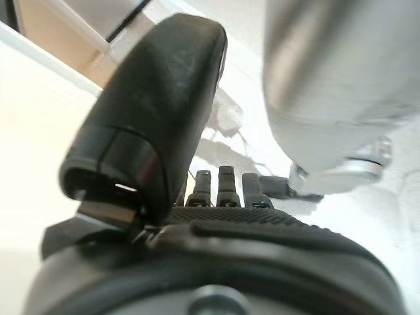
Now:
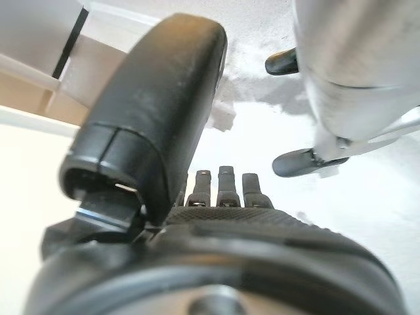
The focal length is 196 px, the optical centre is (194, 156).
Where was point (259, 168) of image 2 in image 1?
hidden
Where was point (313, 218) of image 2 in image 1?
hidden
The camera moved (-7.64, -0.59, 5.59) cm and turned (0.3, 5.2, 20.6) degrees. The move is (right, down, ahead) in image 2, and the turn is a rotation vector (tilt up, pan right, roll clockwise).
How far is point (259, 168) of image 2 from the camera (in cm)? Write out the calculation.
Same point in image 1: hidden, so can't triangulate
Depth ≈ 67.3 cm
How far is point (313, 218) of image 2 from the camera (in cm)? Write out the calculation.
Same point in image 1: hidden, so can't triangulate
Depth ≈ 58.3 cm
